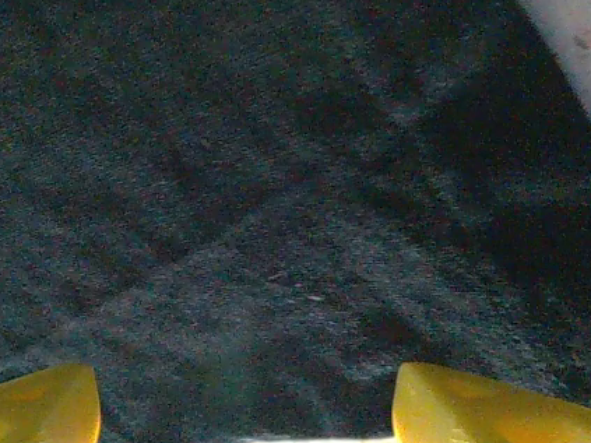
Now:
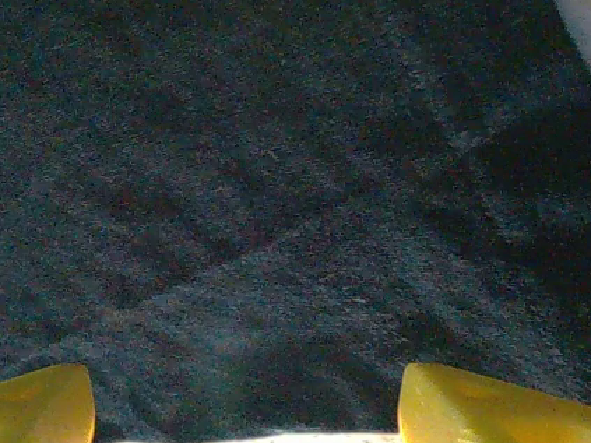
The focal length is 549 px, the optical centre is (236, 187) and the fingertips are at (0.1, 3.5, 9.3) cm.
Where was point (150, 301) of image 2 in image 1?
[103, 307]
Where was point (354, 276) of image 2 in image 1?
[305, 271]
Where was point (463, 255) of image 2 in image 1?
[416, 243]
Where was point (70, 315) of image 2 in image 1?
[29, 325]
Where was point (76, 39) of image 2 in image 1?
out of view
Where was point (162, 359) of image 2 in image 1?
[125, 368]
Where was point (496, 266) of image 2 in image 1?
[454, 253]
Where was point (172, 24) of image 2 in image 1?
[83, 6]
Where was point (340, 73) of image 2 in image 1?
[263, 46]
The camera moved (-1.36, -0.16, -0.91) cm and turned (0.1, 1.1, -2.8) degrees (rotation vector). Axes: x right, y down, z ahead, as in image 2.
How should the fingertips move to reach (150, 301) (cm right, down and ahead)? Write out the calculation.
In image 1: (103, 307)
Lens distortion: small
With the camera's turn undone = (103, 307) rotated by (-0.1, -1.1, 2.8) degrees = (86, 302)
Parallax in x = 86 - 150 = -64 px
Pixels from centre = 86 - 236 = -150 px
Depth = (focal length * move right - pixels from centre * move ahead) / parallax = (549 * (-1.36) - (-150) * (-0.91)) / (-64) = (-746.64 - 136.5) / (-64) = -883.14 / (-64) = 13.8 cm
Right of the camera = (x - centre x) * depth / focal length = (150 - 236) * 13.8 / 549 = -2.2 cm
Down from the camera = (y - centre y) * depth / focal length = (301 - 187) * 13.8 / 549 = 2.9 cm
Offset = (right, down, depth) - fingertips = (-2.2, 2.9, 13.8) - (0.1, 3.5, 9.3) = (-2.3, -0.6, 4.5) cm
Between the fingers? no
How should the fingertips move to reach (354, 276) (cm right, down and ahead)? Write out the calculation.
In image 1: (305, 271)
Lens distortion: small
With the camera's turn undone = (305, 271) rotated by (-0.1, -1.1, 2.8) degrees = (290, 275)
Parallax in x = 290 - 354 = -64 px
Pixels from centre = 290 - 236 = 54 px
Depth = (focal length * move right - pixels from centre * move ahead) / parallax = (549 * (-1.36) - 54 * (-0.91)) / (-64) = (-746.64 - (-49.14)) / (-64) = -697.5 / (-64) = 10.9 cm
Right of the camera = (x - centre x) * depth / focal length = (354 - 236) * 10.9 / 549 = 2.3 cm
Down from the camera = (y - centre y) * depth / focal length = (276 - 187) * 10.9 / 549 = 1.8 cm
Offset = (right, down, depth) - fingertips = (2.3, 1.8, 10.9) - (0.1, 3.5, 9.3) = (2.2, -1.7, 1.6) cm
Between the fingers? no
